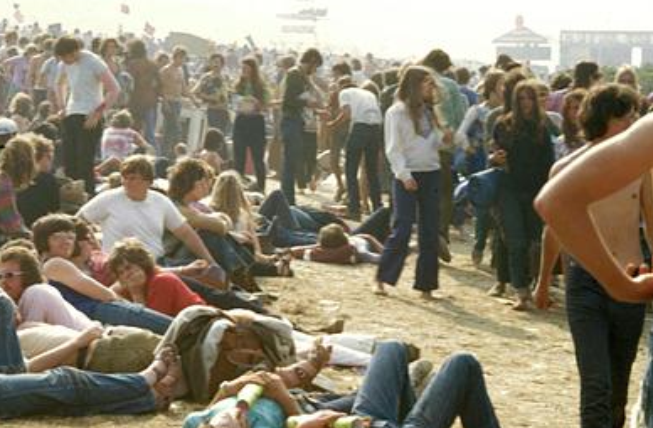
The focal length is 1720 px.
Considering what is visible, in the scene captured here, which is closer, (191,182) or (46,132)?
(191,182)

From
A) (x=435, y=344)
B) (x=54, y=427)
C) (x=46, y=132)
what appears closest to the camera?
(x=54, y=427)

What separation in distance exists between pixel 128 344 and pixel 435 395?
80.9 inches

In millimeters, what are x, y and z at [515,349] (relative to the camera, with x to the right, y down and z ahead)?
(1227, 879, 11480)

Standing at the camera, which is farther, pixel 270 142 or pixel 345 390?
pixel 270 142

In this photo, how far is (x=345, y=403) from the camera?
7913 mm

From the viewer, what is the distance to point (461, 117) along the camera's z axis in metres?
16.7

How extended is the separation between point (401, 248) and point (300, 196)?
786 centimetres

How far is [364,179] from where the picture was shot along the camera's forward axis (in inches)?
806

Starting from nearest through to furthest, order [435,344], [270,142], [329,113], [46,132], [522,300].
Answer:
[435,344], [522,300], [46,132], [329,113], [270,142]

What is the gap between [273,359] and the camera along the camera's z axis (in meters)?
8.67

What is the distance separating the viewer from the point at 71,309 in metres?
9.20

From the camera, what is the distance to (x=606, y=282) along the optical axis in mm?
4087

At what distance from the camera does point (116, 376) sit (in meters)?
8.59

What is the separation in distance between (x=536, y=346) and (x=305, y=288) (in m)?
2.34

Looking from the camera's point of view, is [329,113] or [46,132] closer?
[46,132]

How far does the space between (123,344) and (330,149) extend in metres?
12.8

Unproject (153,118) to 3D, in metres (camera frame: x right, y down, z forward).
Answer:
(-2.23, -1.23, 22.17)

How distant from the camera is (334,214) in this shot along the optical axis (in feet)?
57.1

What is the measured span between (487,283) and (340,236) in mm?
1411

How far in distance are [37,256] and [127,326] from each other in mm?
721

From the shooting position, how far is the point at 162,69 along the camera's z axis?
77.1 ft

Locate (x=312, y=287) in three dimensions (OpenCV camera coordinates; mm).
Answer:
(-115, 573, 13602)
